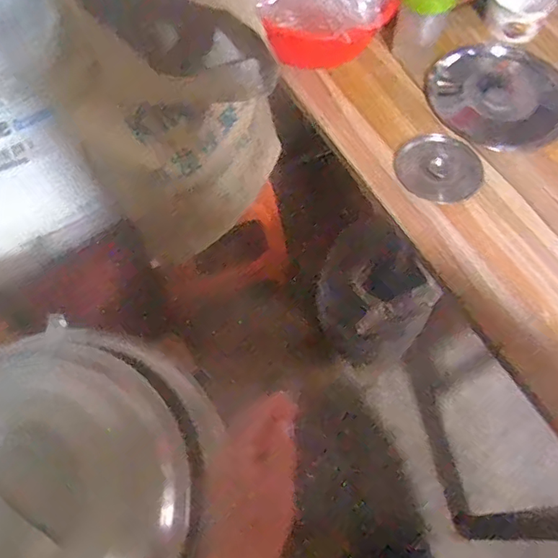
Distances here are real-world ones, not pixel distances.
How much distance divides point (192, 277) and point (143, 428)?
77.1 cm

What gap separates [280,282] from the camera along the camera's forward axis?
130.2 centimetres

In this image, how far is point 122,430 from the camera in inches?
19.13

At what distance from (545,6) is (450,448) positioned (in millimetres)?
1029

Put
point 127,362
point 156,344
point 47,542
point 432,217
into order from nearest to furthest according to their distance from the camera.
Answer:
1. point 47,542
2. point 127,362
3. point 432,217
4. point 156,344

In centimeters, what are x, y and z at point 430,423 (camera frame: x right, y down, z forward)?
(40.0, 38.1, 133.9)

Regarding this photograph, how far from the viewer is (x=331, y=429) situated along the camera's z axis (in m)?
1.385

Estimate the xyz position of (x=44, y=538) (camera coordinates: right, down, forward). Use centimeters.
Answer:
(-20.1, 22.2, 43.4)

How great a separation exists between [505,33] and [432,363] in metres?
0.769

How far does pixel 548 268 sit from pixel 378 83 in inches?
16.66

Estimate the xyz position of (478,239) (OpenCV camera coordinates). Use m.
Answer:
(0.292, -0.058, 0.743)

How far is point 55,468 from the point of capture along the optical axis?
45.8 centimetres

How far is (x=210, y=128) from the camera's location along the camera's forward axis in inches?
31.41

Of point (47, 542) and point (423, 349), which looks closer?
point (47, 542)

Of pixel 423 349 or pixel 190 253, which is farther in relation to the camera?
pixel 423 349

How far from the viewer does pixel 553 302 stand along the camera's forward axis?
70.4cm

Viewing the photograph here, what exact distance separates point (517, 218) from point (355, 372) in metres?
0.715

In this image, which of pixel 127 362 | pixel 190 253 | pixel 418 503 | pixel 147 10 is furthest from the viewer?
pixel 418 503

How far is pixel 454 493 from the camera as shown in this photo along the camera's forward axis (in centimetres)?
130.2

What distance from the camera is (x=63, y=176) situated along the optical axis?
35.19 inches

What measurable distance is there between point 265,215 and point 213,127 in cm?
42.2

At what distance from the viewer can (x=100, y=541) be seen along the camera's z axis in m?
0.443
